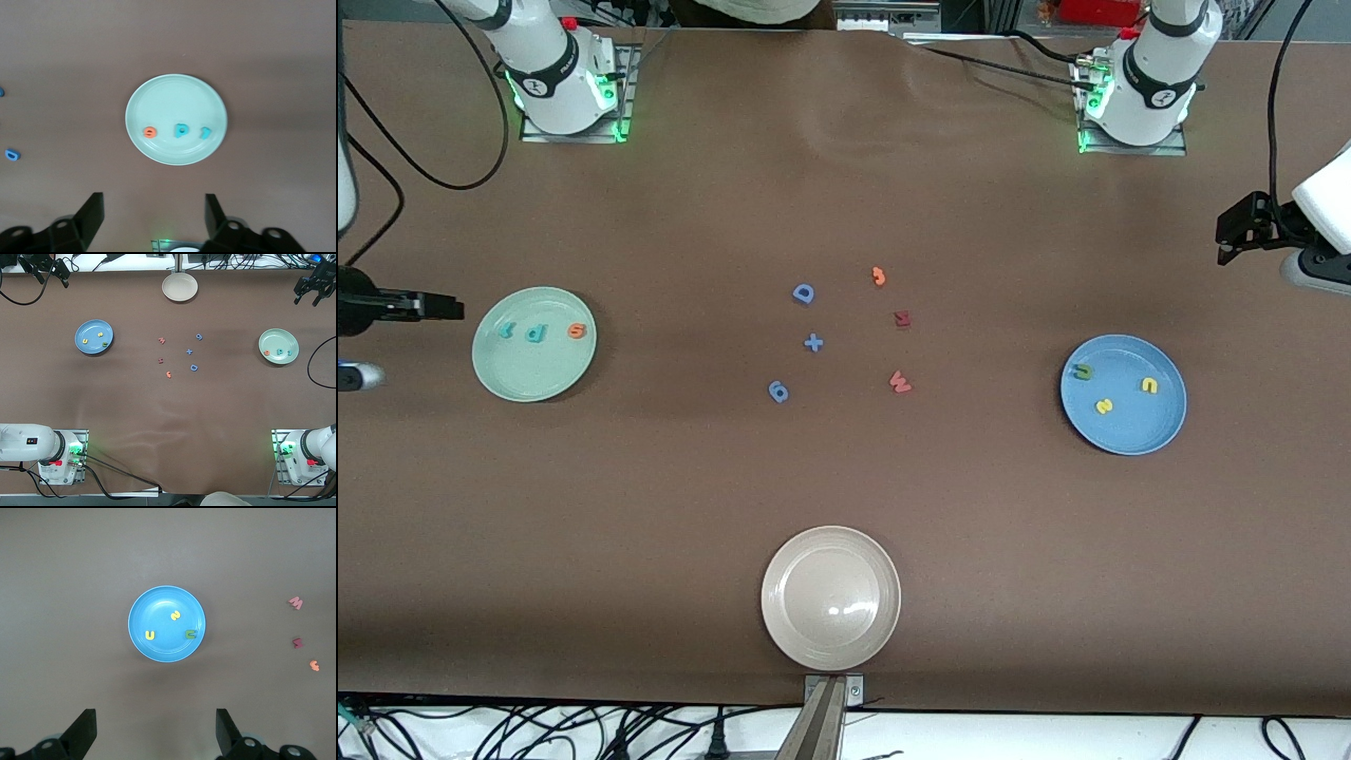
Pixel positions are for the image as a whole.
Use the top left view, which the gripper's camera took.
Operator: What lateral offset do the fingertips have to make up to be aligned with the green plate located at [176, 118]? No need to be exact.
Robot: right by 0.03 metres
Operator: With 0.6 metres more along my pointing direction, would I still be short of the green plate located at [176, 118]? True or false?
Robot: false
